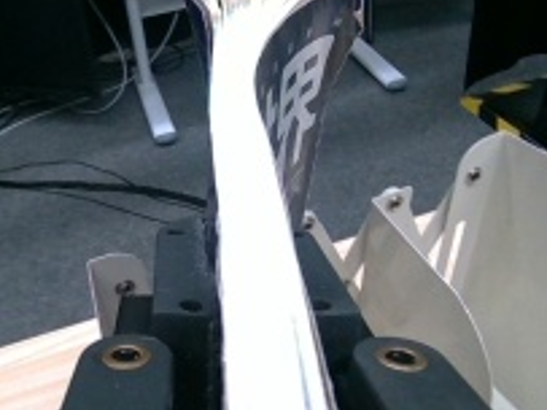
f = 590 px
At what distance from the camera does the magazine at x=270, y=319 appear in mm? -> It's 71mm away.
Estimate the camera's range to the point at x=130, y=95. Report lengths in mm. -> Roughly 2065mm from the viewpoint.
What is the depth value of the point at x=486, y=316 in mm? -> Looks like 379mm.
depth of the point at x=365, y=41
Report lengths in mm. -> The point at x=365, y=41 sits about 2208mm away.
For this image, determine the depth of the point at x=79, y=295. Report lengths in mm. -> 1309mm, roughly.
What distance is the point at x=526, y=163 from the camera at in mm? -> Depth: 309mm.
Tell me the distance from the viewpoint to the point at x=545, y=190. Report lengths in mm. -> It's about 305mm away.
